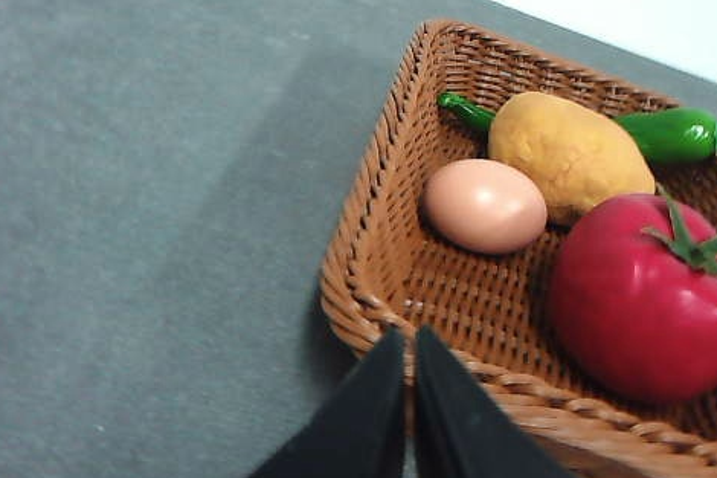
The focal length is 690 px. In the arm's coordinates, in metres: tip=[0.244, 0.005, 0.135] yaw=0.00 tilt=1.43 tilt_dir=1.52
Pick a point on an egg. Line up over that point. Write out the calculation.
Egg: pixel (485, 205)
Where the gripper would land: below the picture
Error right in the picture ≈ 0.057 m
Error up in the picture ≈ 0.174 m
Picture right, in the arm's axes = (cos(yaw), sin(yaw)) = (cos(0.00), sin(0.00)) = (1.000, 0.000)
Picture up, in the arm's axes = (-sin(yaw), cos(yaw)) = (0.000, 1.000)
Move = error right × picture right + error up × picture up = 0.057 × (1.000, 0.000) + 0.174 × (0.000, 1.000) = (0.057, 0.174) m
New position = tip + move = (0.244, 0.005) + (0.057, 0.174) = (0.301, 0.179) m
Length of the move = √(0.057² + 0.174²) = 0.183 m
Already lined up (within 0.02 m)? 0.183 ≥ 0.02, so no
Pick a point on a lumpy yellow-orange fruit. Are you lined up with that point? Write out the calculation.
Lumpy yellow-orange fruit: pixel (569, 151)
Where the gripper would land: below the picture
Error right in the picture ≈ 0.097 m
Error up in the picture ≈ 0.213 m
Picture right, in the arm's axes = (cos(yaw), sin(yaw)) = (cos(0.00), sin(0.00)) = (1.000, 0.000)
Picture up, in the arm's axes = (-sin(yaw), cos(yaw)) = (0.000, 1.000)
Move = error right × picture right + error up × picture up = 0.097 × (1.000, 0.000) + 0.213 × (0.000, 1.000) = (0.097, 0.213) m
New position = tip + move = (0.244, 0.005) + (0.097, 0.213) = (0.341, 0.218) m
Length of the move = √(0.097² + 0.213²) = 0.234 m
Lined up (within 0.02 m)? 0.234 ≥ 0.02, so no
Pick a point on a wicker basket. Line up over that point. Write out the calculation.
Wicker basket: pixel (398, 274)
Where the gripper would land: below the picture
Error right in the picture ≈ 0.025 m
Error up in the picture ≈ 0.144 m
Picture right, in the arm's axes = (cos(yaw), sin(yaw)) = (cos(0.00), sin(0.00)) = (1.000, 0.000)
Picture up, in the arm's axes = (-sin(yaw), cos(yaw)) = (0.000, 1.000)
Move = error right × picture right + error up × picture up = 0.025 × (1.000, 0.000) + 0.144 × (0.000, 1.000) = (0.025, 0.144) m
New position = tip + move = (0.244, 0.005) + (0.025, 0.144) = (0.269, 0.149) m
Length of the move = √(0.025² + 0.144²) = 0.146 m
Already lined up (within 0.02 m)? 0.146 ≥ 0.02, so no
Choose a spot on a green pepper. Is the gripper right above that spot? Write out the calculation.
Green pepper: pixel (681, 135)
Where the gripper would land: below the picture
Error right in the picture ≈ 0.172 m
Error up in the picture ≈ 0.263 m
Picture right, in the arm's axes = (cos(yaw), sin(yaw)) = (cos(0.00), sin(0.00)) = (1.000, 0.000)
Picture up, in the arm's axes = (-sin(yaw), cos(yaw)) = (0.000, 1.000)
Move = error right × picture right + error up × picture up = 0.172 × (1.000, 0.000) + 0.263 × (0.000, 1.000) = (0.172, 0.263) m
New position = tip + move = (0.244, 0.005) + (0.172, 0.263) = (0.416, 0.268) m
Length of the move = √(0.172² + 0.263²) = 0.314 m
Lined up (within 0.02 m)? 0.314 ≥ 0.02, so no
